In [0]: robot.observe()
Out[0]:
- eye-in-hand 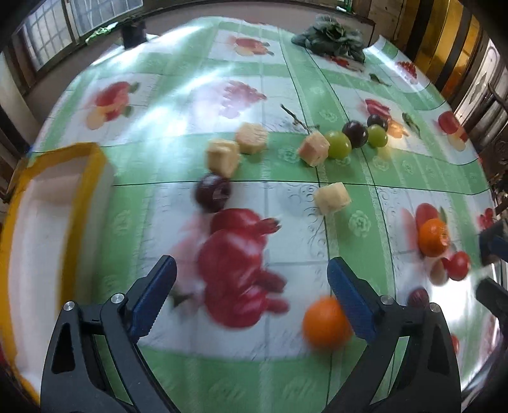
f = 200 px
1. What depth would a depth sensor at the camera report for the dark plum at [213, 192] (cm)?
13.4 centimetres
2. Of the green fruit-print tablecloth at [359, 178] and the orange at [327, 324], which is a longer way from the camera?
The green fruit-print tablecloth
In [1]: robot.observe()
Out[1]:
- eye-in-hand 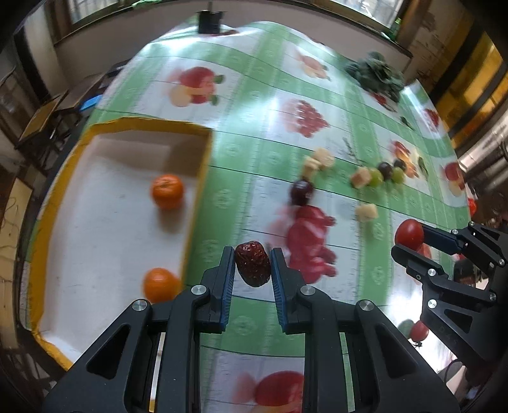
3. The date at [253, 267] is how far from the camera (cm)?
10.8 centimetres
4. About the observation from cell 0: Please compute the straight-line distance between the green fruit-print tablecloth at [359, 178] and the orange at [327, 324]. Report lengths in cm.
13.8 centimetres
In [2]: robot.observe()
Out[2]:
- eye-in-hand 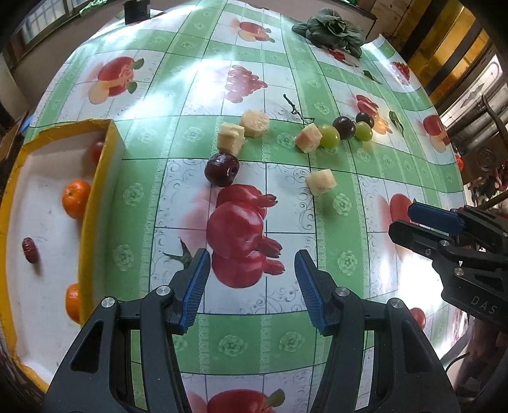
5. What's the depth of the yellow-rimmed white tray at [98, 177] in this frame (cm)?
11.7 centimetres
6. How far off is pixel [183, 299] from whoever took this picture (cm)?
7.3 centimetres
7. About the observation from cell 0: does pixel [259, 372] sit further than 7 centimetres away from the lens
Yes
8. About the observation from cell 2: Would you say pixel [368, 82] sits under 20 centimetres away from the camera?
No
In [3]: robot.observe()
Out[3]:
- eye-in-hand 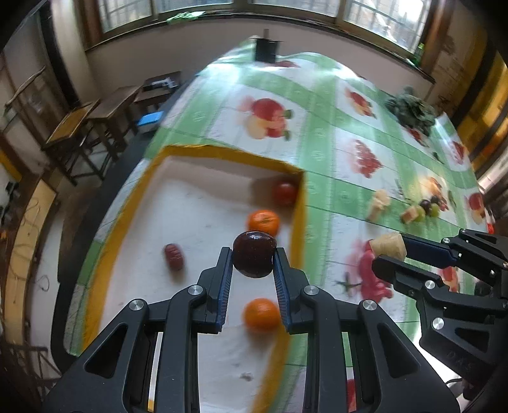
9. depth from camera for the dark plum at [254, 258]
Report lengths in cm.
11.2 centimetres
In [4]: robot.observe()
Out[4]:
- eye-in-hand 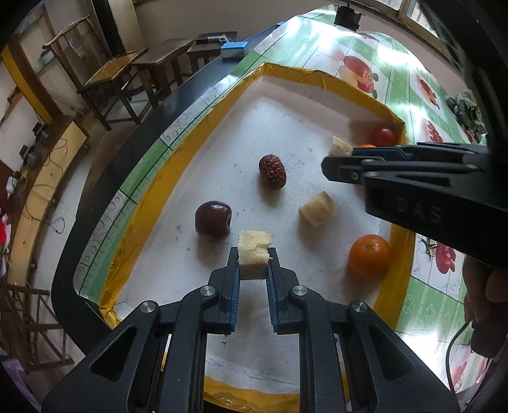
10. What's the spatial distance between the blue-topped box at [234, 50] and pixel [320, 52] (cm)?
13.5 centimetres
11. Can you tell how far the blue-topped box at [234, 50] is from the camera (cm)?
23.4 centimetres
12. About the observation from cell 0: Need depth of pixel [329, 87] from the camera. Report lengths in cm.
23.8 centimetres
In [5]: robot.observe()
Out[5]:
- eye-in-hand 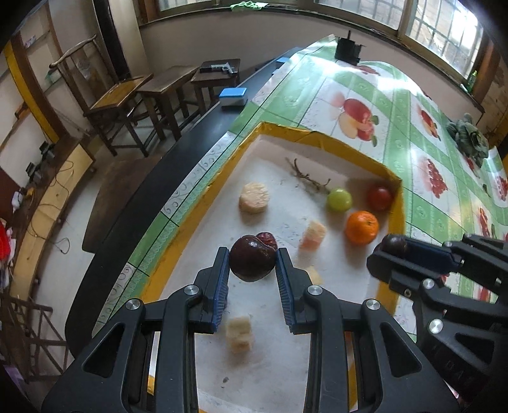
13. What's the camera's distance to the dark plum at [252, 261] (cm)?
11.2 centimetres
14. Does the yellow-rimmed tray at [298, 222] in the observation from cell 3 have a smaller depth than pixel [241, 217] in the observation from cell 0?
No
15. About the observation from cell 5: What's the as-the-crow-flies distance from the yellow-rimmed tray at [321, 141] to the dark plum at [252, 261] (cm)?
15.6 centimetres
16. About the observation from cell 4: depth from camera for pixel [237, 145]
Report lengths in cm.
17.8 centimetres
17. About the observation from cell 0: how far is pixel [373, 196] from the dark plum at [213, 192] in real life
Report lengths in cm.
14.7 centimetres
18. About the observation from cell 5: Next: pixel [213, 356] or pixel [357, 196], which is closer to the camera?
Pixel [213, 356]
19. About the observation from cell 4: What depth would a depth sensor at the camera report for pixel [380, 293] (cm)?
11.9 centimetres
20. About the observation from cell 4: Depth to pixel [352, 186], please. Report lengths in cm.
17.3 centimetres
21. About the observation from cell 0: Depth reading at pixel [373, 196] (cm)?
16.3 centimetres
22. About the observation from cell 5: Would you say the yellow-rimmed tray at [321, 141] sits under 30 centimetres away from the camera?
Yes
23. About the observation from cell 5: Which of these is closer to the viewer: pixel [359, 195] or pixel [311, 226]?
Pixel [311, 226]
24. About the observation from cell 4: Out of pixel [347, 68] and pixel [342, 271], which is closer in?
Pixel [342, 271]
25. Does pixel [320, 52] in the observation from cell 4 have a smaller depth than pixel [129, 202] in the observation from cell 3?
No
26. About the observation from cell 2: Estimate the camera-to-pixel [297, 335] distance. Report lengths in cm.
13.7 centimetres
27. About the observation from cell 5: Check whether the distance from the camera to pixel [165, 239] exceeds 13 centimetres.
Yes
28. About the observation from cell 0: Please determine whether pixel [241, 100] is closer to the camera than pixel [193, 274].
No
